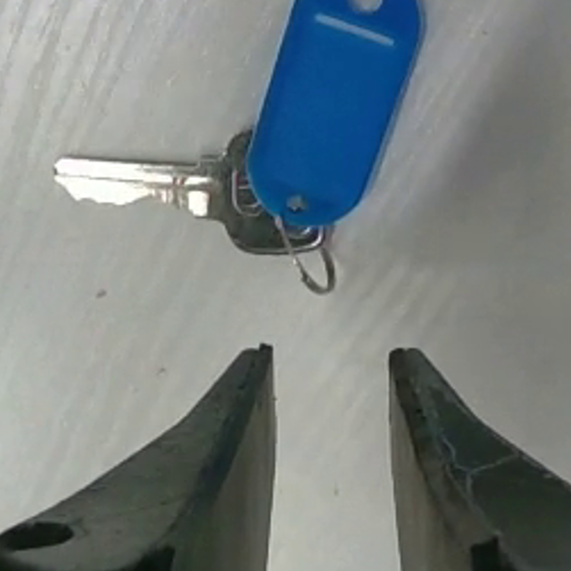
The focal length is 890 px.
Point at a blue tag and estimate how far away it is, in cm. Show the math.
Position in the image: (356, 23)
Opposite edges: (274, 71), (395, 111)
Span in the image = sqrt((395 - 274)**2 + (111 - 71)**2) = 127 px
True span ~ 2.2 cm
Distance = focal length * true span / span in the image = 890 * 2.2 / 127 = 15.4 cm
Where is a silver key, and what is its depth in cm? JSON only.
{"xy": [210, 187], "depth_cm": 16.8}
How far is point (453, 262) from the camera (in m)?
0.170
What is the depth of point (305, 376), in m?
0.184
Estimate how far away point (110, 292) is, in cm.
18.0
